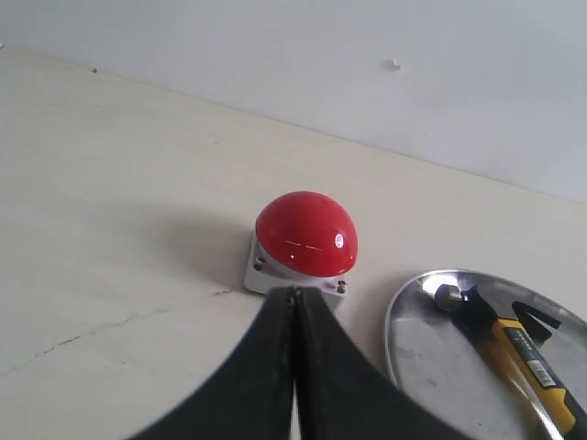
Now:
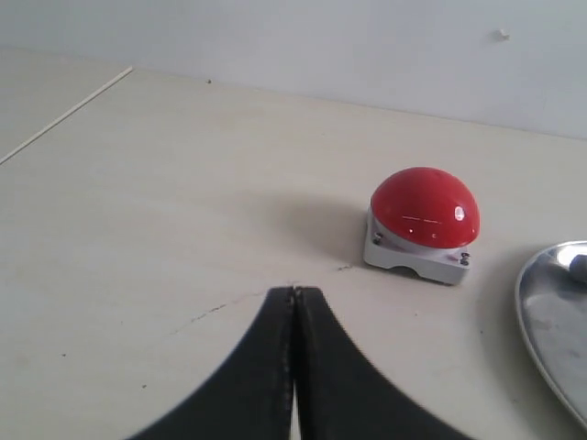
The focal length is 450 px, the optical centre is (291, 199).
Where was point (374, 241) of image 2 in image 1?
[255, 266]
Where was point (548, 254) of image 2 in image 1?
[417, 281]
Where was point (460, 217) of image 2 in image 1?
[340, 245]
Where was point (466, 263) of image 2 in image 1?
[342, 291]
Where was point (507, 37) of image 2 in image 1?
[399, 67]
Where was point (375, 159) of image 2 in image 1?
[267, 175]
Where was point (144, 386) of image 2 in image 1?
out of view
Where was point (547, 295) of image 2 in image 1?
[413, 323]
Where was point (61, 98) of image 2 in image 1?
out of view
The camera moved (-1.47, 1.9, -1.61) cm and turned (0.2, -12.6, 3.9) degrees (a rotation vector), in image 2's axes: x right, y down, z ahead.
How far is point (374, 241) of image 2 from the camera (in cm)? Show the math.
Match in image 1: (255, 266)
Lens distortion: small
With the camera's turn undone = (255, 266) rotated by (-0.2, 12.6, -3.9) degrees = (359, 267)
Shift in y = 267 - 241 = 26 px
Pixels from centre = 267 - 199 = 68 px
Depth = (focal length × move down - pixels from centre × move ahead) / shift = (450 × 1.9 - 68 × (-1.61)) / 26 = (855 - (-109.48)) / 26 = 964.48 / 26 = 37.1 cm
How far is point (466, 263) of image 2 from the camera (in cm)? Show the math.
Match in image 1: (342, 291)
Lens distortion: small
With the camera's turn undone = (342, 291) rotated by (-0.2, 12.6, -3.9) degrees = (453, 290)
Shift in y = 290 - 263 = 27 px
Pixels from centre = 290 - 199 = 91 px
Depth = (focal length × move down - pixels from centre × move ahead) / shift = (450 × 1.9 - 91 × (-1.61)) / 27 = (855 - (-146.51)) / 27 = 1001.51 / 27 = 37.1 cm
